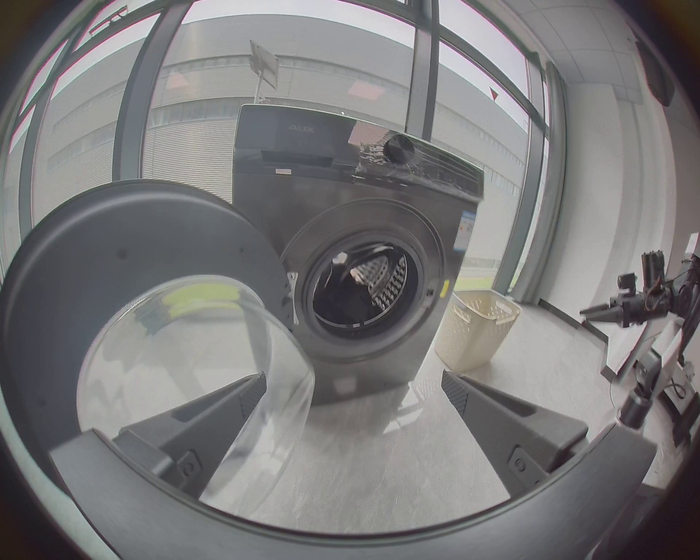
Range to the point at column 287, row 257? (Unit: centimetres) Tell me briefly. The point at column 287, row 257 lies at roughly 36.3 centimetres from the camera.
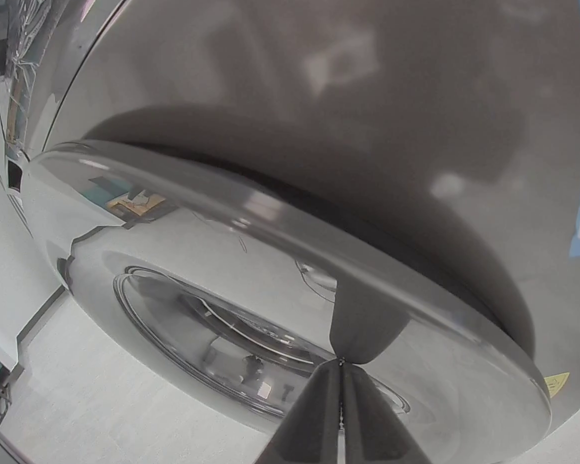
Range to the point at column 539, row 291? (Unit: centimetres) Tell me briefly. The point at column 539, row 291 lies at roughly 6.0 centimetres from the camera.
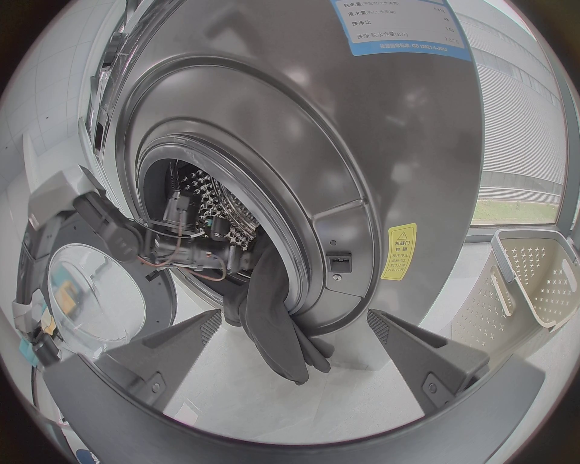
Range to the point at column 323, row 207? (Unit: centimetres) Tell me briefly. The point at column 323, row 207 lies at roughly 11.1 centimetres from the camera.
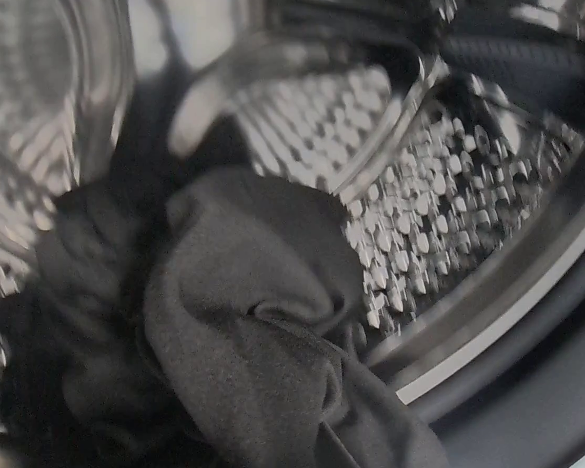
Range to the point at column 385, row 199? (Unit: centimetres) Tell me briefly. The point at column 385, row 199 lies at roughly 30.1 centimetres from the camera.
